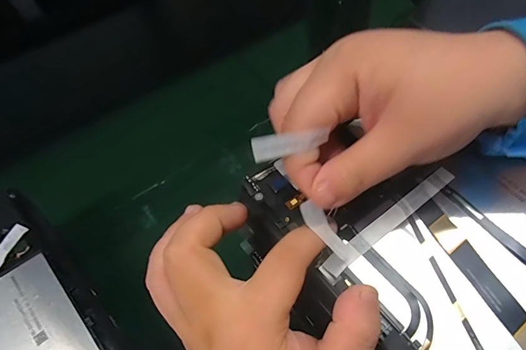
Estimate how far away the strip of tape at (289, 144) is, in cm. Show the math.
Endpoints: (252, 151), (328, 136)
True size ≈ 3.4 cm
Size in pixels = sqrt((328 - 252)^2 + (151 - 136)^2) = 77 px
Focal length ≈ 370 px
Distance = focal length * true size / size in pixels = 370 * 3.4 / 77 = 16.3 cm
